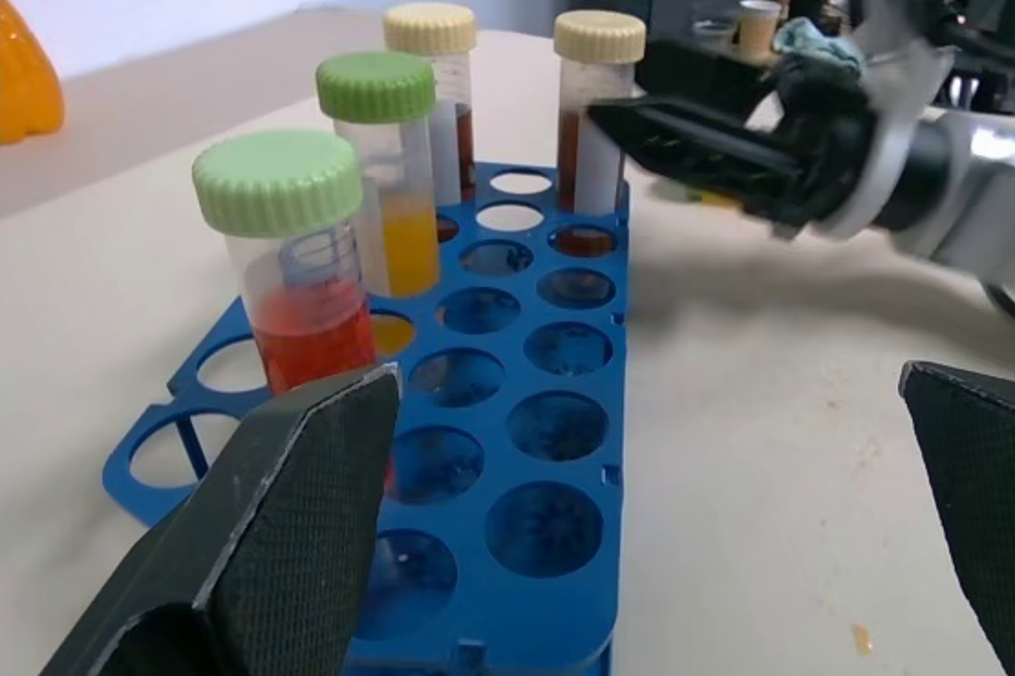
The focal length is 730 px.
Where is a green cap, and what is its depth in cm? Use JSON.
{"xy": [266, 185], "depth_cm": 14.6}
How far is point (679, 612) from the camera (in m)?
0.197
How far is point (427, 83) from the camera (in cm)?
21.3
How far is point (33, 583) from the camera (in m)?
0.196
